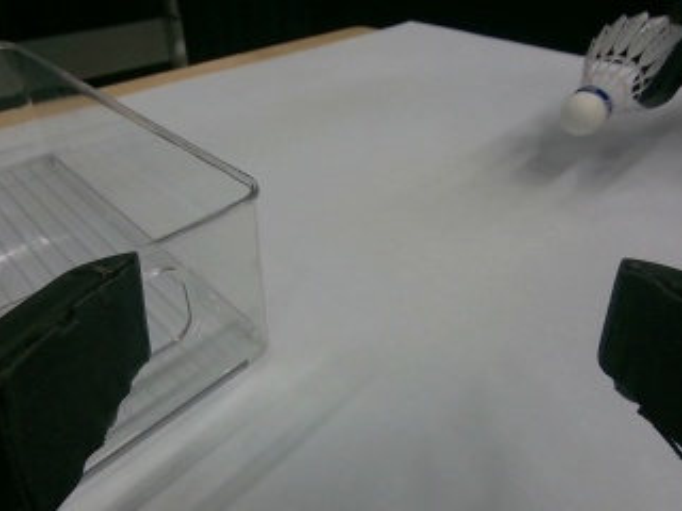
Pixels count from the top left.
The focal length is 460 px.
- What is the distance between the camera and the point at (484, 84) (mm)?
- 472 mm
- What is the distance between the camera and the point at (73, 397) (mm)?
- 66 mm
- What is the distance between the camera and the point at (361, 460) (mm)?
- 162 mm
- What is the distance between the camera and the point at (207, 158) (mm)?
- 163 mm
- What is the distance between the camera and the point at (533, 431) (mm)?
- 174 mm
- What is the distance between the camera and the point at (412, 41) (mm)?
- 584 mm
